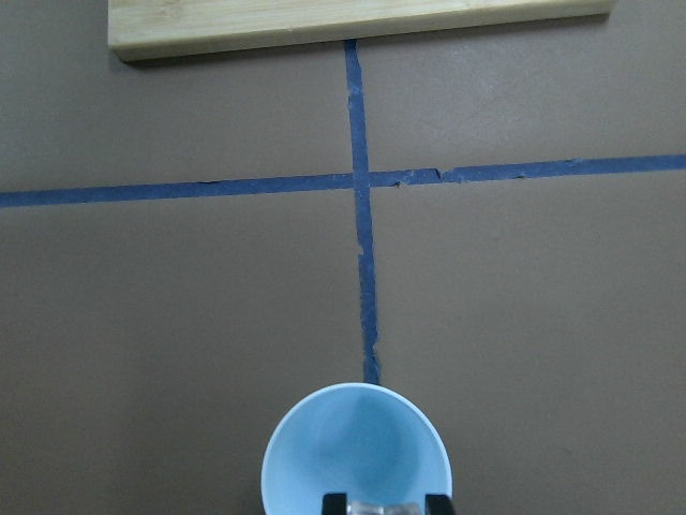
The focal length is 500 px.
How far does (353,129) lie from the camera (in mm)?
316

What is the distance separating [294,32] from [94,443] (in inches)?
10.92

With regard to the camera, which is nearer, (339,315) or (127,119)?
(339,315)

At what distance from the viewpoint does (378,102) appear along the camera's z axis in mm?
318

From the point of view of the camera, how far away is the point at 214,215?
12.17 inches

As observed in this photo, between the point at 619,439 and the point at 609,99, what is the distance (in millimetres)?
206

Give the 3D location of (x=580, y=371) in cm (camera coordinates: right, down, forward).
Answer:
(13.6, 6.7, 28.5)

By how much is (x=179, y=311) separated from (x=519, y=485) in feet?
0.719

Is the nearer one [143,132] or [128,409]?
[128,409]

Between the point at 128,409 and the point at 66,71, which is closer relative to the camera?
the point at 128,409

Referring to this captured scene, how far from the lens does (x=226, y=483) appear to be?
0.281 m

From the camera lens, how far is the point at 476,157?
31.0 cm

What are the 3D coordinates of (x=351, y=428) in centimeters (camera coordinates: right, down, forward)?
(0.4, 9.5, 27.3)

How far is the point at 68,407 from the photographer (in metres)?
0.291

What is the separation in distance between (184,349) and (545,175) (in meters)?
0.243

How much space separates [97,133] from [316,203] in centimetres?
15.1

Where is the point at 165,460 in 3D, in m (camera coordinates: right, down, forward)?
(-0.102, 0.117, 0.284)

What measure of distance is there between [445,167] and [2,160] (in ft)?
0.935

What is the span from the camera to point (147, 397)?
0.954 feet

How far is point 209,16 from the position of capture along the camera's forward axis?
319 millimetres

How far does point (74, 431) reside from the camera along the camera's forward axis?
11.35 inches
